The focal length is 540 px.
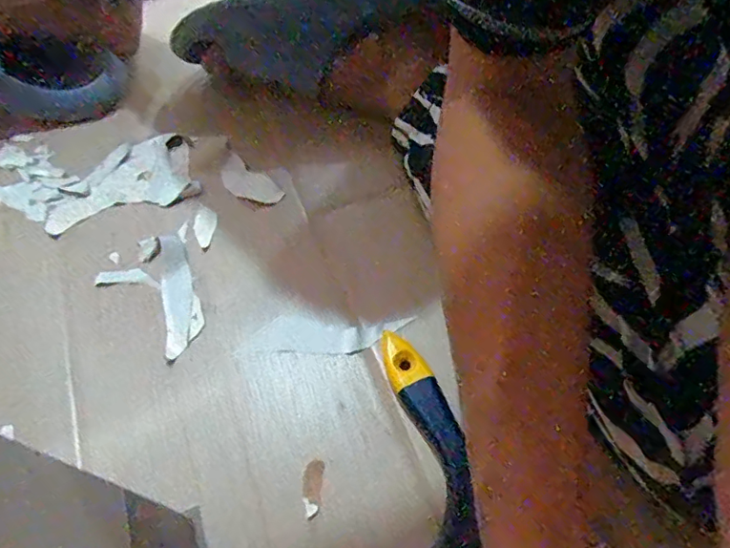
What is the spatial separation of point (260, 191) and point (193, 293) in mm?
107

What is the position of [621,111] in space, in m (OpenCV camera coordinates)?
(0.154, -0.098, 0.326)

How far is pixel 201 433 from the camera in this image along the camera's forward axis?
35.9 centimetres

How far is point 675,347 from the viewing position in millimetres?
278

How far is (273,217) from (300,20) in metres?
0.157

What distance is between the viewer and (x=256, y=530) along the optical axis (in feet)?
1.061

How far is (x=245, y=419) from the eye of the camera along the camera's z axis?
36.2cm

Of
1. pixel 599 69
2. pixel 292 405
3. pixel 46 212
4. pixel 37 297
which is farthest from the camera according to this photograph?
pixel 46 212

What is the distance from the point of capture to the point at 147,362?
390 mm

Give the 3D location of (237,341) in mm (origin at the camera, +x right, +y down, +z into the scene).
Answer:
(-95, 50, 398)

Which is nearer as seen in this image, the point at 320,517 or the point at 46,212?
the point at 320,517

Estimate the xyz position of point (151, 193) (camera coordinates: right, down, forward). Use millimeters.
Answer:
(-186, -70, 465)

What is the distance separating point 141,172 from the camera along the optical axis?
473 mm

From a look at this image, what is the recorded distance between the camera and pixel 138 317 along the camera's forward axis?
0.409m

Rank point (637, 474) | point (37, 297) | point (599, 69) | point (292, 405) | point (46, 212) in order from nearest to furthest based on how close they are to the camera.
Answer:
point (637, 474) < point (599, 69) < point (292, 405) < point (37, 297) < point (46, 212)

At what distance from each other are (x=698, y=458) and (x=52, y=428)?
0.391m

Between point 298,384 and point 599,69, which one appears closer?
point 599,69

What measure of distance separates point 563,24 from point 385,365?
0.789 ft

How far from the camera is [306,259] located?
1.417 ft

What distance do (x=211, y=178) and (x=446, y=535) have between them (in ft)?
1.094

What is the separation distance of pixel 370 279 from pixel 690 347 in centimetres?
21.3

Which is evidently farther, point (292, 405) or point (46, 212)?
point (46, 212)

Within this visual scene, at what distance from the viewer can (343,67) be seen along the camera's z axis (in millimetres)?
437
